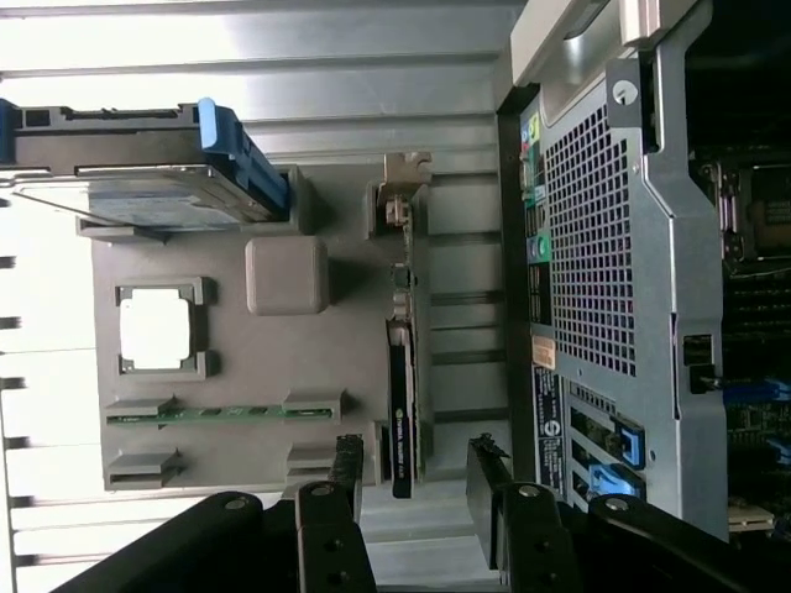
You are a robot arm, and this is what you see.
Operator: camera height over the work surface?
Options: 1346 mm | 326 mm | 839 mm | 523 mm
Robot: 326 mm
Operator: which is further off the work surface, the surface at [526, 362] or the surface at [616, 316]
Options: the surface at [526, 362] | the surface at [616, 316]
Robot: the surface at [616, 316]
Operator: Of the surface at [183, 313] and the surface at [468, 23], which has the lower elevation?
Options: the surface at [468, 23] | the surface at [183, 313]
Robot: the surface at [468, 23]
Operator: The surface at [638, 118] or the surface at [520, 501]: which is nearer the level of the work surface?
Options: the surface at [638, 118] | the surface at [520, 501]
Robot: the surface at [638, 118]
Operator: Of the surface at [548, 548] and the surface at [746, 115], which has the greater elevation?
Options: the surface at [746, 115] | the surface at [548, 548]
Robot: the surface at [548, 548]
